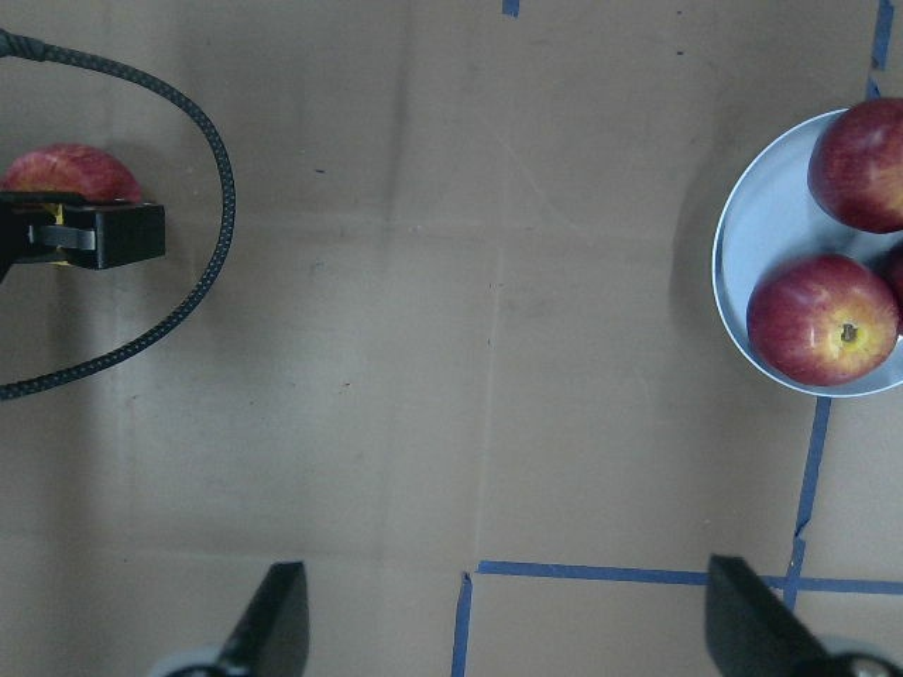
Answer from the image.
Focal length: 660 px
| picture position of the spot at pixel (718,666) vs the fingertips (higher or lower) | lower |
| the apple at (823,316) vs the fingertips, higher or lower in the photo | higher |
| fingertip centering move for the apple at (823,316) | right by 19.5cm / up by 4.9cm |
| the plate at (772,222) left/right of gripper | right |
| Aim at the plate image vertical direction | up |
